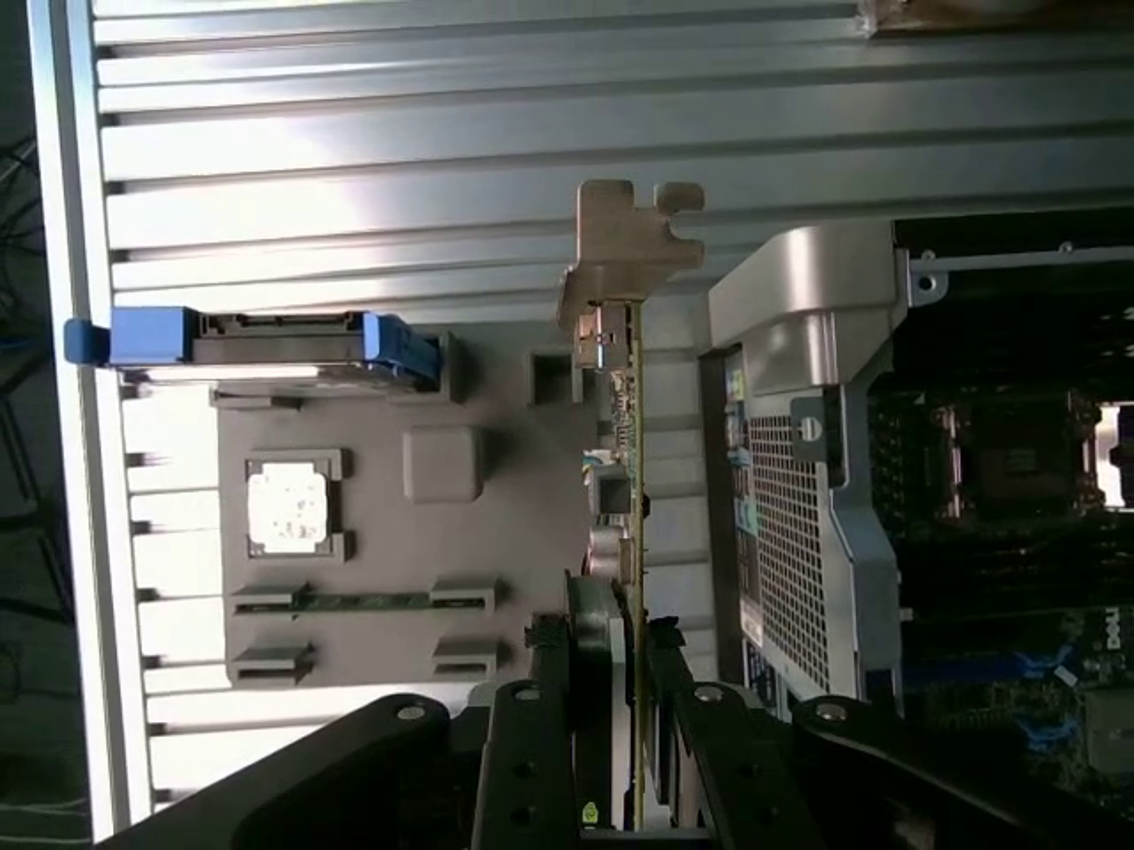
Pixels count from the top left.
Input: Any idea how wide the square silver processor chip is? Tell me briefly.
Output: Probably around 4.4 cm.
